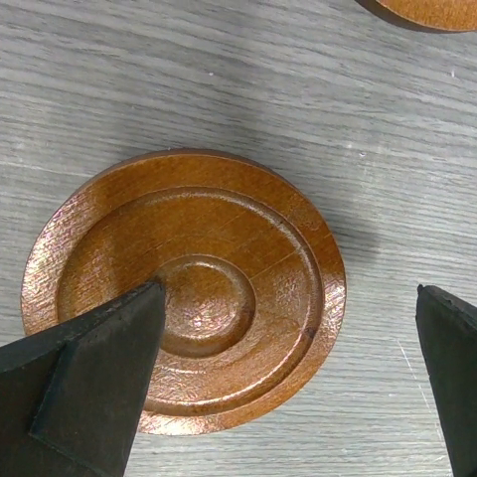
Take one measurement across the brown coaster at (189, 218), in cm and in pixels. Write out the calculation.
Real size: about 10.5 cm
Edges: (79, 190), (304, 384)
Size in pixels = sqrt((304 - 79)^2 + (384 - 190)^2) = 297 px
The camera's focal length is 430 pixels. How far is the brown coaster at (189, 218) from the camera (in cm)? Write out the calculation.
Distance = focal length * real size / size in pixels = 430 * 10.5 / 297 = 15.2 cm
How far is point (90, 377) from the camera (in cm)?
9.7
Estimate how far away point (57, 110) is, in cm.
12.8
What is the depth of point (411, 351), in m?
0.19
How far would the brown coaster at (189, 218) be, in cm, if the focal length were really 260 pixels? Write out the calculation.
Distance = focal length * real size / size in pixels = 260 * 10.5 / 297 = 9.2 cm
